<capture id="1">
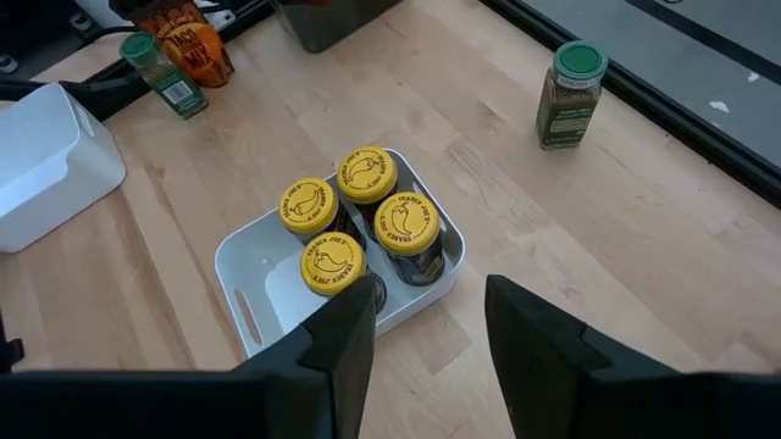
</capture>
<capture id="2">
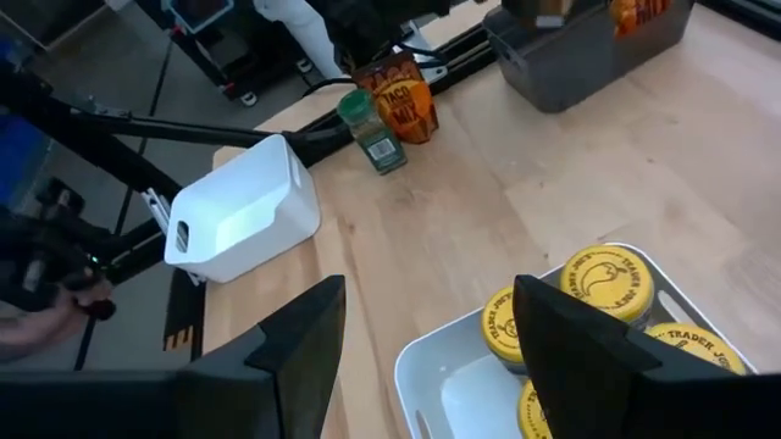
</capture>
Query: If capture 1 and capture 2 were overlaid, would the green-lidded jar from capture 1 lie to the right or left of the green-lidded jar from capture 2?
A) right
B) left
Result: B
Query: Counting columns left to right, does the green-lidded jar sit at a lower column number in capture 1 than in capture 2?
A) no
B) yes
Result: B
